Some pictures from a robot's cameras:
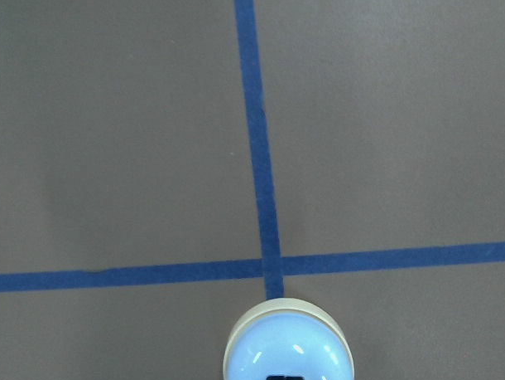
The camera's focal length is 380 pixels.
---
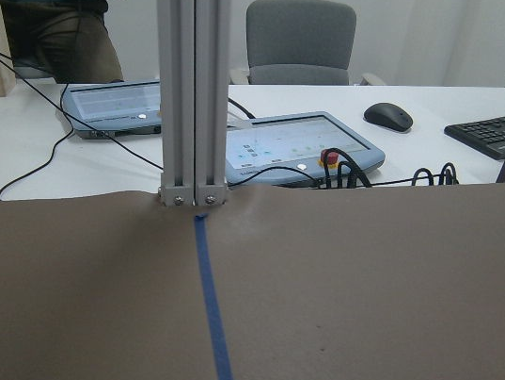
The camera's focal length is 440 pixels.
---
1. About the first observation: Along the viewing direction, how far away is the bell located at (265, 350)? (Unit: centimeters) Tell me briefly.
About 16.9 cm from the camera.
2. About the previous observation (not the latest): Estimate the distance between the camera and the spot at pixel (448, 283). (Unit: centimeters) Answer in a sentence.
Its depth is about 19.3 cm.
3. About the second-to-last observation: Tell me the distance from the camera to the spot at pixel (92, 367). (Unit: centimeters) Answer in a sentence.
The depth is 20.6 cm.
